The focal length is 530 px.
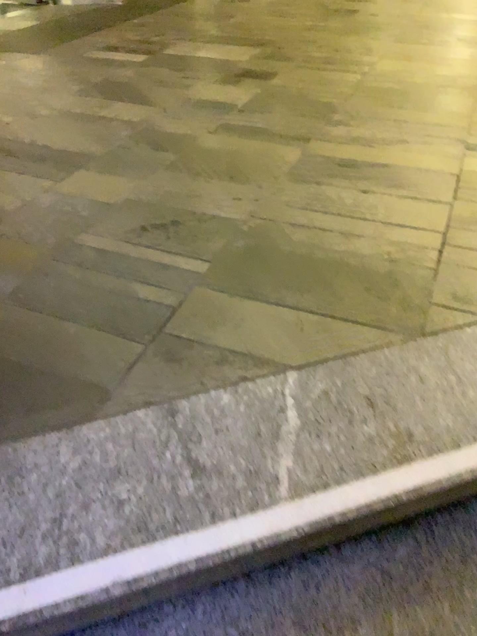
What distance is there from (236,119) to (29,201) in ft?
3.59

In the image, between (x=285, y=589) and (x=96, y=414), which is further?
(x=96, y=414)

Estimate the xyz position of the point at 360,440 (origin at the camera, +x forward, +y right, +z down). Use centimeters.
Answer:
(105, 24, 25)

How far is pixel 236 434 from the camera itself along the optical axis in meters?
1.07

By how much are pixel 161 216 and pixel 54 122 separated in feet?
3.75

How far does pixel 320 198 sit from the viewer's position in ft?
6.07

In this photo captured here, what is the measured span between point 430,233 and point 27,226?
129 cm

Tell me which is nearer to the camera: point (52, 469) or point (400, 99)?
point (52, 469)

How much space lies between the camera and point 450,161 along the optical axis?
211 centimetres

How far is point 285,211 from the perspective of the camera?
1.78 m

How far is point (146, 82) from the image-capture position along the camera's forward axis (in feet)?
9.90

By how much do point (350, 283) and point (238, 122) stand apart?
1347 mm

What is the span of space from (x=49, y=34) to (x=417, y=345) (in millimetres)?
4048

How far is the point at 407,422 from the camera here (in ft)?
3.54

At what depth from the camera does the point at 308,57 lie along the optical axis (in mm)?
3422

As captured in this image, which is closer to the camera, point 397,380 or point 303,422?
point 303,422

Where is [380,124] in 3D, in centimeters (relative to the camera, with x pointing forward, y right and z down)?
(244, 66, -86)

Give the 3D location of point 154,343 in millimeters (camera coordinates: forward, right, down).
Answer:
(1285, -202, 77)

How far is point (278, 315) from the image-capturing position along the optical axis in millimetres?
1351

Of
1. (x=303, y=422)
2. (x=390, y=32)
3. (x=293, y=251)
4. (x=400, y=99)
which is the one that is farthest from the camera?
(x=390, y=32)

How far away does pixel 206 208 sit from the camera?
5.92 feet

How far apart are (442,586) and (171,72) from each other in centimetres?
302

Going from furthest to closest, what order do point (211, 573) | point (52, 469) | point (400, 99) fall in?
point (400, 99)
point (52, 469)
point (211, 573)
